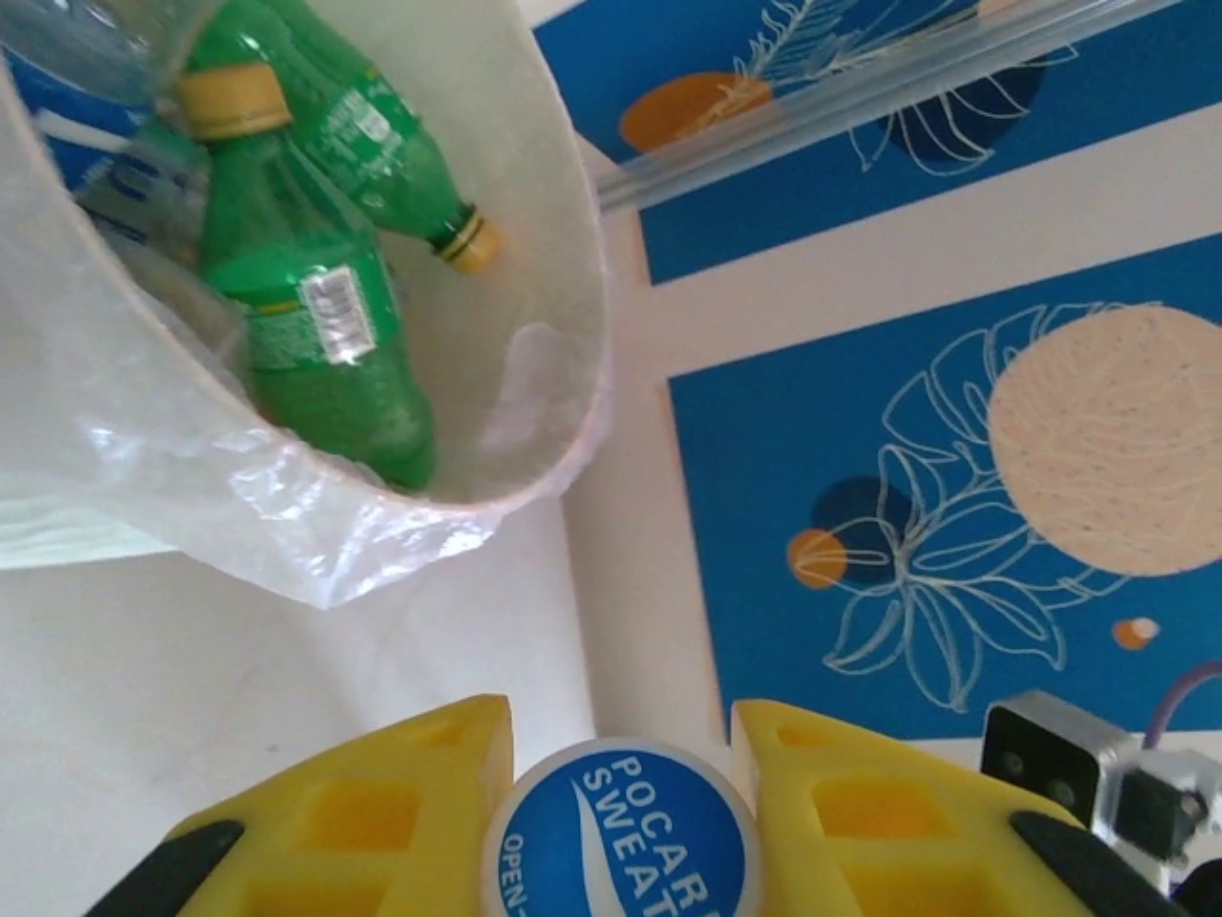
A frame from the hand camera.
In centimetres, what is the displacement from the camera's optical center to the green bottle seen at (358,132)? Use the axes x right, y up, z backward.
(-10.7, 13.7, -31.5)
